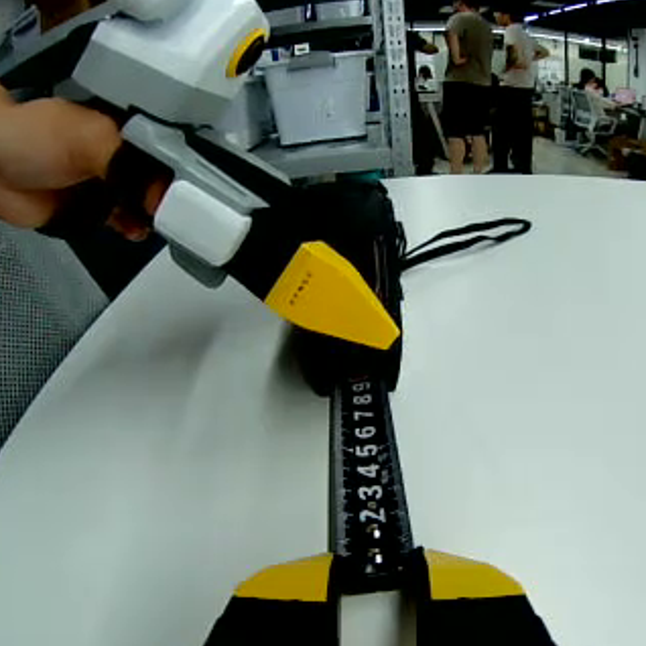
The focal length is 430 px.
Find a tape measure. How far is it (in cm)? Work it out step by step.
Pixel: (368, 500)
Edges: (332, 490), (401, 479)
Size in the image = √((401 − 332)² + (490 − 479)²) = 70 px
Real size ≈ 2.3 cm
Depth = focal length × real size / size in the image = 430 × 2.3 / 70 = 14.1 cm
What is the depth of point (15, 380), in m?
0.222
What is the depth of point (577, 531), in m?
0.127
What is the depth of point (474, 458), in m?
0.160
